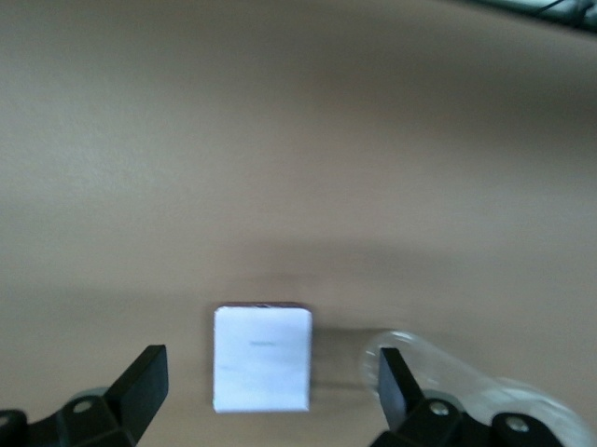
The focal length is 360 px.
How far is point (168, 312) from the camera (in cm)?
28.9
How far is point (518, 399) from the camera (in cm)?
33.5
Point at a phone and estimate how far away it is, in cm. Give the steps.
Position in the image: (261, 358)
Edge pixels: (262, 304), (262, 412)
Span in pixels = 412 − 304 = 108 px
True span ≈ 8.8 cm
Depth = focal length × true span ÷ span in pixels = 360 × 8.8 ÷ 108 = 29.3 cm
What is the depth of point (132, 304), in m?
0.285
